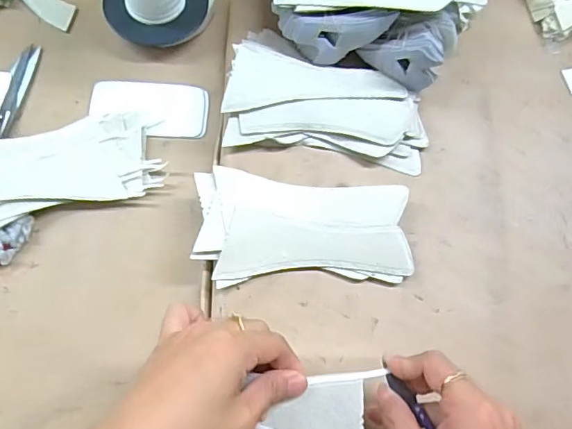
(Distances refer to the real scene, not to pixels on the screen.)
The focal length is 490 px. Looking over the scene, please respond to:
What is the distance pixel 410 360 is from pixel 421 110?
23.5cm

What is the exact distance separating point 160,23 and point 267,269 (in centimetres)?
26.1

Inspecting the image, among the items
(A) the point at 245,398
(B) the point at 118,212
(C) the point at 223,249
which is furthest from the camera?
(B) the point at 118,212

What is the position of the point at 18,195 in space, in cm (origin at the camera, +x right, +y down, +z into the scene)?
(-22.1, -1.6, 40.4)

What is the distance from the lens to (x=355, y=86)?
42.5cm

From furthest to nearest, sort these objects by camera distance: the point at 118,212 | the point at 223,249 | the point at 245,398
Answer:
the point at 118,212 → the point at 223,249 → the point at 245,398

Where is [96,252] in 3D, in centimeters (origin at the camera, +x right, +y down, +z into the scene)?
(-16.4, 3.3, 42.4)

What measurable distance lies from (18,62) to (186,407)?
1.254 ft

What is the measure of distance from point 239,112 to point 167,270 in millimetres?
149

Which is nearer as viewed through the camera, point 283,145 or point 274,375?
point 274,375

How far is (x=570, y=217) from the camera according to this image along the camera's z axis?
1.409 feet

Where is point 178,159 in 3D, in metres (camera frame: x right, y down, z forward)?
(-0.099, -0.051, 0.450)

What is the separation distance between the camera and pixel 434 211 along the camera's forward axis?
0.420m

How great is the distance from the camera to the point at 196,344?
0.258 m

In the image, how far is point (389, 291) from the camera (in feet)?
1.307

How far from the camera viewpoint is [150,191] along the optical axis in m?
0.436

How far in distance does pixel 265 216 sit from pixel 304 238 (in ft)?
0.118

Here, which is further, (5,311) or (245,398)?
(5,311)

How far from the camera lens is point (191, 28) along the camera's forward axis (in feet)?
1.562

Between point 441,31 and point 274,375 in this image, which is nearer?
point 274,375

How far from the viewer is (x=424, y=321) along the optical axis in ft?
1.298

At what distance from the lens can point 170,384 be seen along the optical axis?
0.245 metres

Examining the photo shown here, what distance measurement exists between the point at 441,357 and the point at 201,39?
1.190 feet
